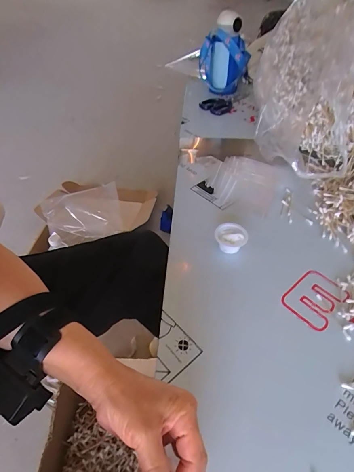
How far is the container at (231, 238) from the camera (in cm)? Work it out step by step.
Edges: (214, 237), (248, 237)
Real size ≈ 5.7 cm
Size in the image = 248 − 214 = 34 px
Focal length ≈ 300 px
Distance = focal length × real size / size in the image = 300 × 5.7 / 34 = 50.3 cm
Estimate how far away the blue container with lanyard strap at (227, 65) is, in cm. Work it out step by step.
Edges: (221, 28), (221, 95)
Real size ≈ 21.0 cm
Size in the image = 95 − 28 = 67 px
Distance = focal length × real size / size in the image = 300 × 21.0 / 67 = 94.0 cm
